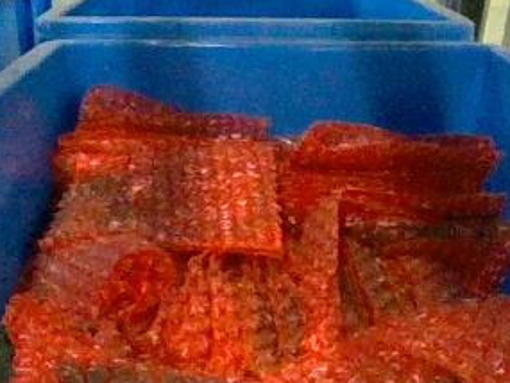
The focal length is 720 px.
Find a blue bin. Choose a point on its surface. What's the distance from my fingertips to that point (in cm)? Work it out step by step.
Where the fingertips would meet: pixel (295, 347), depth ≈ 10.1 cm
Blue bin: pixel (136, 4), depth ≈ 96.2 cm
Forward = object depth − fingertip depth = 96.2 − 10.1 = 86.1 cm
Right of the fingertips ≈ -13.6 cm
Down from the fingertips ≈ -26.6 cm
Total distance = √(forward² + right² + down²) = √(86.1² + (-13.6)² + (-26.6)²) = 91.1 cm
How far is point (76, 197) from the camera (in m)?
0.449
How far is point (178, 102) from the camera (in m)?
0.559
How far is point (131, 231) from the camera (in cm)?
39.7
